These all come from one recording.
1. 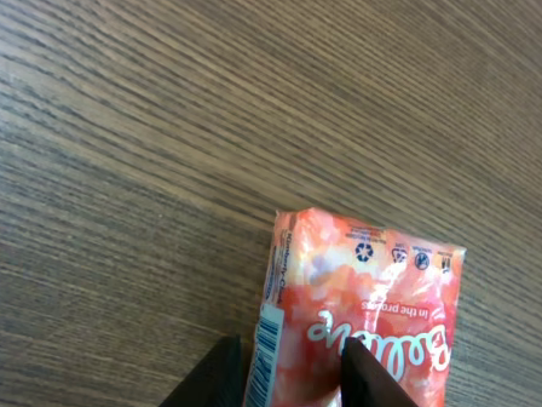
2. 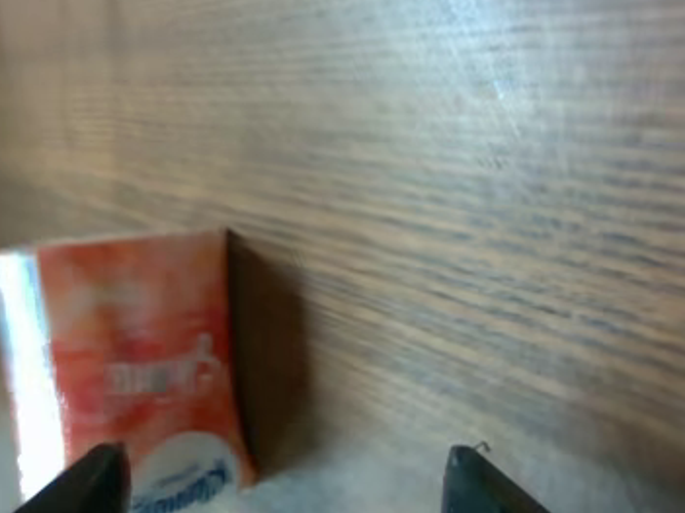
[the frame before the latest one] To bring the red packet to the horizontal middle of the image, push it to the left.
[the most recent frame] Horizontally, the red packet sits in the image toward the left.
